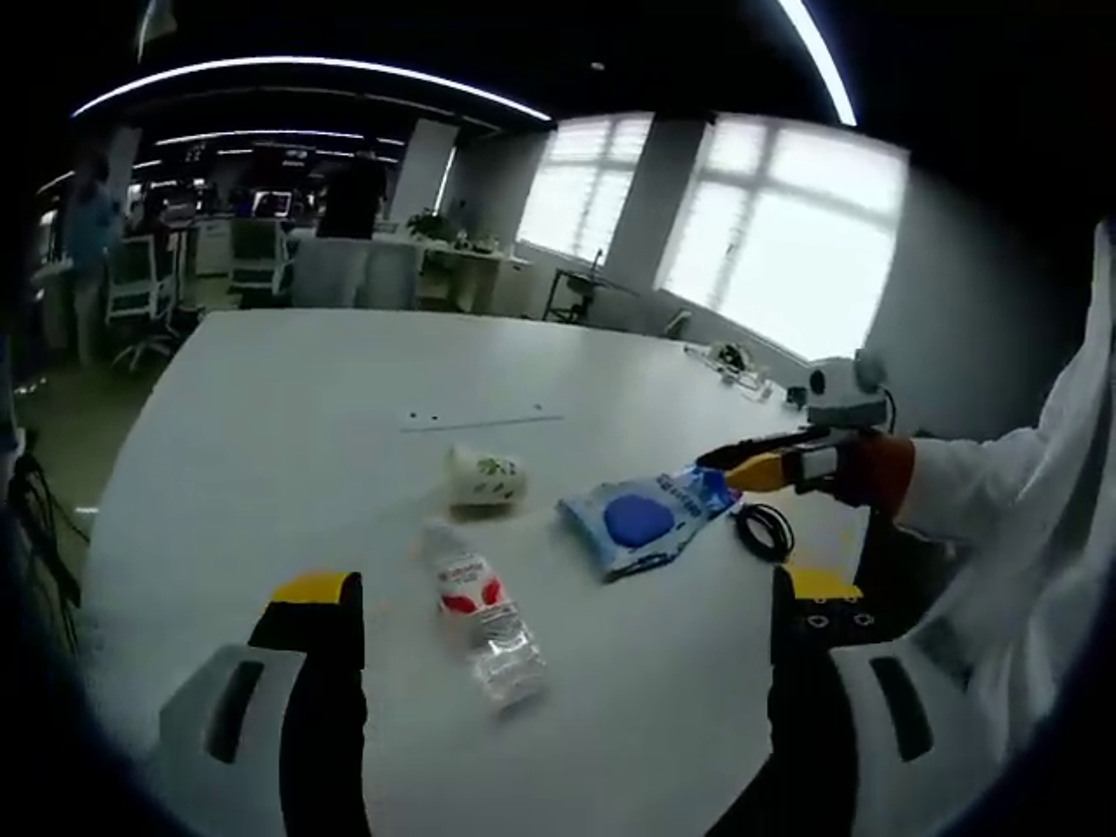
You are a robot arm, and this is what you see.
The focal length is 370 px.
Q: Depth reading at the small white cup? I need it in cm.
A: 36.9 centimetres
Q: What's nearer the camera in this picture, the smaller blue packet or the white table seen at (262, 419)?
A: the white table
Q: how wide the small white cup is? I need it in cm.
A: 5.8 centimetres
